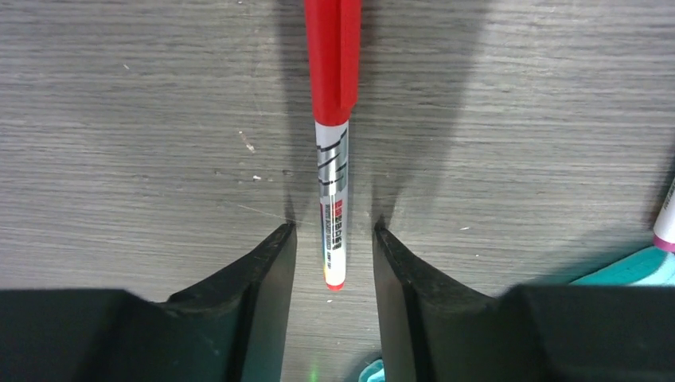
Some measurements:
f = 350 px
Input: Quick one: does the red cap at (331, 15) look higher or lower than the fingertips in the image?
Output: Higher
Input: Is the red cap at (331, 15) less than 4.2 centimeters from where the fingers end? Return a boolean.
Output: False
